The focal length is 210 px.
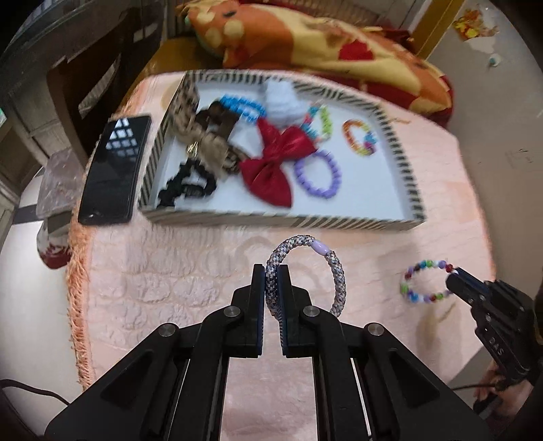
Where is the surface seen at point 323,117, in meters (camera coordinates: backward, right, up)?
(-0.281, 0.082, 0.158)

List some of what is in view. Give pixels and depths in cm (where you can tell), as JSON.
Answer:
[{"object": "black phone", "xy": [114, 170], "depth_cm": 18.9}, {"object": "black scrunchie", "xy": [187, 188], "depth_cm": 18.5}, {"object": "grey speckled braided bracelet", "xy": [336, 275]}, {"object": "purple bead bracelet", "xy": [317, 175]}, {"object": "striped tray", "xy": [272, 221], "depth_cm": 18.7}, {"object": "red bow", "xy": [275, 159], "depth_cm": 21.6}]

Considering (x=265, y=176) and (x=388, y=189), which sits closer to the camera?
(x=265, y=176)

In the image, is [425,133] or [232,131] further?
[425,133]

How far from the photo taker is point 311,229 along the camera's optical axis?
0.216 meters

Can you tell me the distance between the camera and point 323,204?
230mm

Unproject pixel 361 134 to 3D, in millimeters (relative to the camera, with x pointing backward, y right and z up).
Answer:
(-293, 148, 141)

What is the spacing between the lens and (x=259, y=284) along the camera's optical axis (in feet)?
0.323

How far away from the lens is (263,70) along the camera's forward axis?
288 millimetres

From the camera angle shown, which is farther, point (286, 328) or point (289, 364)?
point (289, 364)

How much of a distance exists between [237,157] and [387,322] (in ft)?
0.826

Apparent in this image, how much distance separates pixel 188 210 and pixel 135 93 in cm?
24.2

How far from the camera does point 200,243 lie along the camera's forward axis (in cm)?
18.9

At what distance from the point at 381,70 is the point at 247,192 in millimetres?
353

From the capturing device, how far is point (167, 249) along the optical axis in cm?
18.0

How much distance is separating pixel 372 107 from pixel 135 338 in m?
0.460

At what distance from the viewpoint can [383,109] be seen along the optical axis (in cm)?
28.2

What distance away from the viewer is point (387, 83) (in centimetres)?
30.1
